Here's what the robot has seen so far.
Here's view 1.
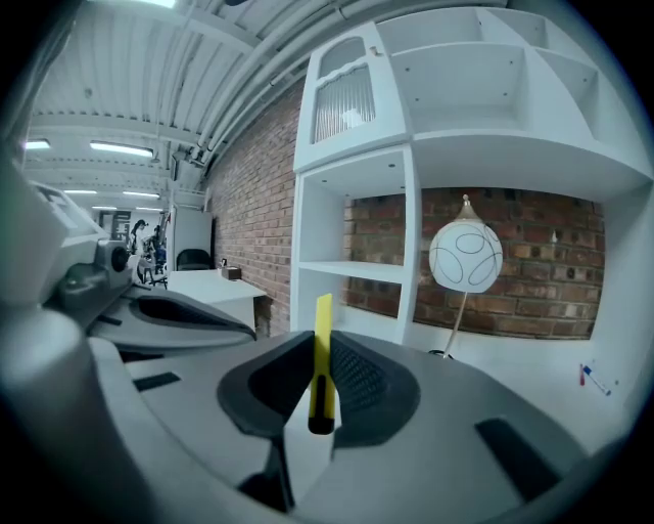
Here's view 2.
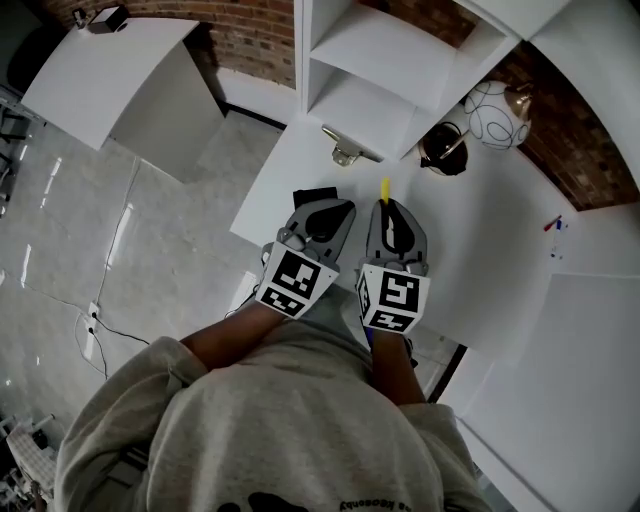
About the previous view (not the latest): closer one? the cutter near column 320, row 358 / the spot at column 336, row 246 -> cutter near column 320, row 358
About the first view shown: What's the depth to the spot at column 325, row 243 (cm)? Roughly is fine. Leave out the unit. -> 48
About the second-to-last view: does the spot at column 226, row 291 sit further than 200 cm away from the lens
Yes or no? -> no
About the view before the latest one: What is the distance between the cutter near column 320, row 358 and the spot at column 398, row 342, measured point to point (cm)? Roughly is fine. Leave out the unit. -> 21
